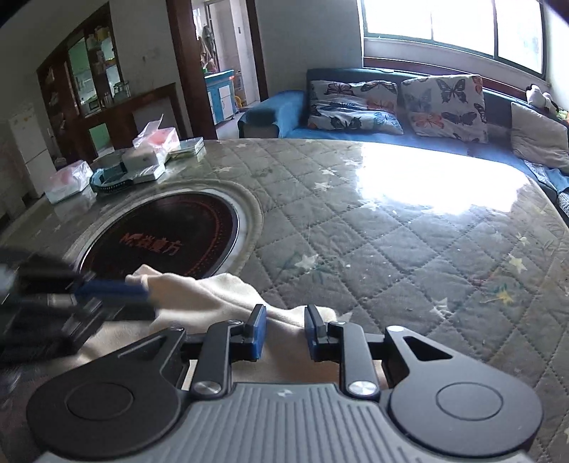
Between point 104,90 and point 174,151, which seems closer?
point 174,151

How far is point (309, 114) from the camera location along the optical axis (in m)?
1.643

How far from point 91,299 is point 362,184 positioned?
327 mm

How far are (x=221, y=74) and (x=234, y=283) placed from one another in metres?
3.234

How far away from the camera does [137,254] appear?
28.3cm

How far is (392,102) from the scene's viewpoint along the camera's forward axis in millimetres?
1423

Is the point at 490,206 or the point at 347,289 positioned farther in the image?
the point at 490,206

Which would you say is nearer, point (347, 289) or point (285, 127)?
point (347, 289)

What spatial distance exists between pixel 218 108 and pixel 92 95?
2376mm

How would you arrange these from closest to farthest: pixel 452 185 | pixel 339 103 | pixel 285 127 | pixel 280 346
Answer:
pixel 280 346, pixel 452 185, pixel 285 127, pixel 339 103

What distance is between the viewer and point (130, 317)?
15.0 centimetres

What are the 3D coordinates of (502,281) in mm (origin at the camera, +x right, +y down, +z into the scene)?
(211, 33, 189)

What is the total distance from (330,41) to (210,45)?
2333 millimetres

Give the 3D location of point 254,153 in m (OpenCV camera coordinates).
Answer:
(-0.057, -0.170, 0.458)

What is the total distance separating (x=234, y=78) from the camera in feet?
10.841

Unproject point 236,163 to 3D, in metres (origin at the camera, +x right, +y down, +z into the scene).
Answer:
(-0.086, -0.144, 0.435)

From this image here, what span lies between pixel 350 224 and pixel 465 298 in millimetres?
142

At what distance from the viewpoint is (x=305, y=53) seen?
5.067 feet

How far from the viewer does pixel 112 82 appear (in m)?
2.142

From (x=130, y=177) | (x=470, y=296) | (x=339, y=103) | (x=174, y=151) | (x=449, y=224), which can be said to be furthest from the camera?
(x=339, y=103)

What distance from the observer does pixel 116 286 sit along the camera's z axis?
14.7 centimetres

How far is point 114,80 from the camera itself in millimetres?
2116

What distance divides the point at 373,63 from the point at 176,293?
220.5 centimetres
